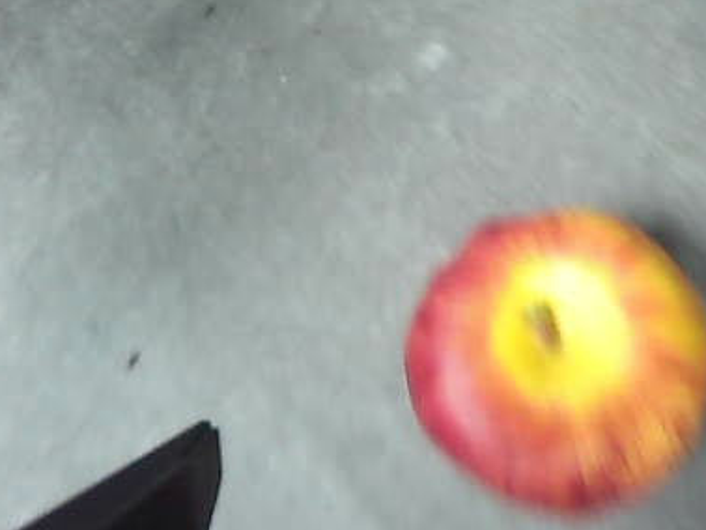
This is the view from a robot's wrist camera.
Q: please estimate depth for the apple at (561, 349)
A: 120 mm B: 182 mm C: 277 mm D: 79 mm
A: B
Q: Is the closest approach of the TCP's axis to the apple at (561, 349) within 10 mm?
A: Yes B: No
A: B
